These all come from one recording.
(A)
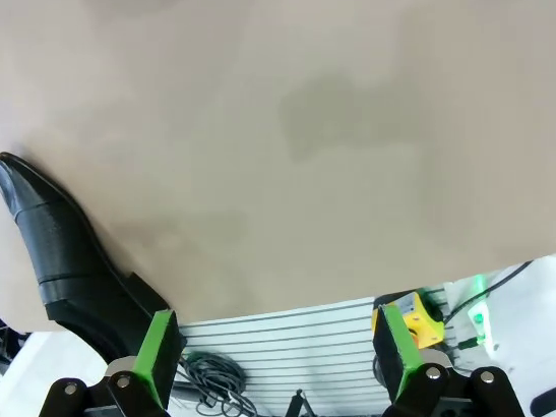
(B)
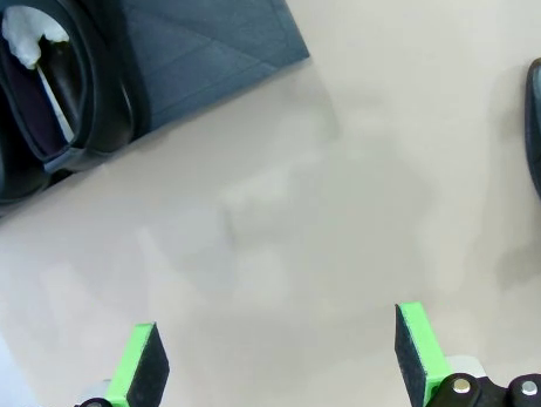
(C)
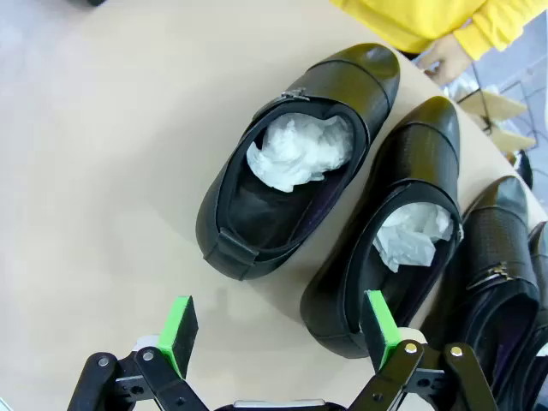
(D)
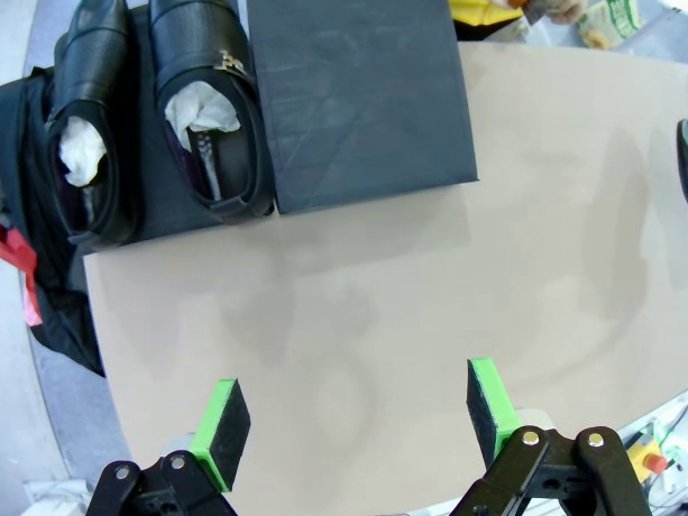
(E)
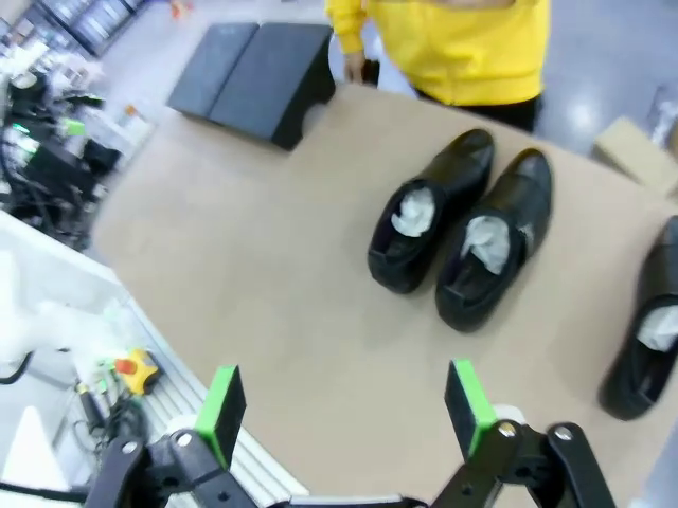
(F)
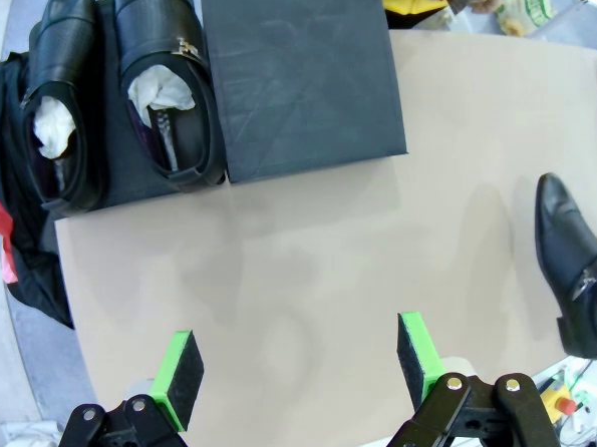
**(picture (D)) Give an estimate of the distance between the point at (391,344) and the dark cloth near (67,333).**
0.76 meters.

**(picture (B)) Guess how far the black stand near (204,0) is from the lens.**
0.29 meters.

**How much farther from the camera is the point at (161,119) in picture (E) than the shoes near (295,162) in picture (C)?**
2.51 meters.

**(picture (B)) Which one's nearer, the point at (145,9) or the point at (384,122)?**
The point at (145,9).

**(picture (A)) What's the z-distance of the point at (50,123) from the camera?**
0.29 meters.

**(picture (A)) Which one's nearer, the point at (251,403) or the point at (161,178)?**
The point at (161,178).

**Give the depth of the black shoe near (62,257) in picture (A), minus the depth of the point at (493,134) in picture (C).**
-0.76 meters.

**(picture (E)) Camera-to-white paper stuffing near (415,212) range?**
0.48 meters.

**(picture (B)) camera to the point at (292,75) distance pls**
0.36 meters.

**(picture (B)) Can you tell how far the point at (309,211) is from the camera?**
0.38 meters.

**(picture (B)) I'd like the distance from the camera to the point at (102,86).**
0.24 meters.

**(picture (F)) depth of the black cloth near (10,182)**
0.66 meters.

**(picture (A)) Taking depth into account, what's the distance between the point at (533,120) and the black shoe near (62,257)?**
0.41 meters.

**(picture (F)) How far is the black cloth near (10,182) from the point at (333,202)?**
0.75 meters.

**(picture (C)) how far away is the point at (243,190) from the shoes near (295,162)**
0.04 meters.

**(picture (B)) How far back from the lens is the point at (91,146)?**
0.25 meters.

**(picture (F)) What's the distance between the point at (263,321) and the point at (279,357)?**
0.05 meters.

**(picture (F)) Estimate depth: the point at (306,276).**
0.46 meters.

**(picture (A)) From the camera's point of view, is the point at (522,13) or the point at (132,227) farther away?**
The point at (132,227).

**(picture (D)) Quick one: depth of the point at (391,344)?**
0.46 meters.

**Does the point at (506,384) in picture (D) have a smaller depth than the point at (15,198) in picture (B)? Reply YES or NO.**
NO.

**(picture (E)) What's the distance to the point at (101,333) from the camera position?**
0.78 meters.

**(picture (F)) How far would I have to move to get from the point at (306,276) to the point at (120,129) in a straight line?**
0.29 meters.

